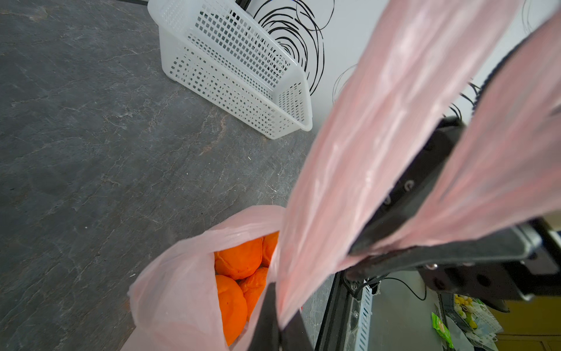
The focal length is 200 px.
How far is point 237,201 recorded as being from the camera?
1.208 feet

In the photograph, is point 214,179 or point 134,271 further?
point 214,179

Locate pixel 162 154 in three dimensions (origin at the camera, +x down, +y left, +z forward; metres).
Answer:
(-0.034, 0.186, 0.314)

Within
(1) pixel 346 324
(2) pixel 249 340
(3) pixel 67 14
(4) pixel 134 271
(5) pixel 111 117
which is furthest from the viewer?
(1) pixel 346 324

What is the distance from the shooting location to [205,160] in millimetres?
361

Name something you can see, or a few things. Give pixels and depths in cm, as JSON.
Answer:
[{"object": "oranges", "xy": [238, 273], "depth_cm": 26.0}]

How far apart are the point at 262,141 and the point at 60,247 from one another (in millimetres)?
374

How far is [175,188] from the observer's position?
0.304 m

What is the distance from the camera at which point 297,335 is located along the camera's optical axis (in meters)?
0.062

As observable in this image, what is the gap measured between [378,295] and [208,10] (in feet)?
2.638

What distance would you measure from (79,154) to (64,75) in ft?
0.392

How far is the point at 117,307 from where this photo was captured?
21.2cm

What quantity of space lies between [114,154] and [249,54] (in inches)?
16.61

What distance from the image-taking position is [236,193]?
14.71 inches

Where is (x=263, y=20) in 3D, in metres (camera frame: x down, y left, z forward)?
(-0.503, 0.051, 0.671)

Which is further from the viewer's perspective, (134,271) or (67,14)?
(67,14)

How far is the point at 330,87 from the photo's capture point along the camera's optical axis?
2.186ft

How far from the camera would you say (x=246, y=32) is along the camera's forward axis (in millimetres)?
510
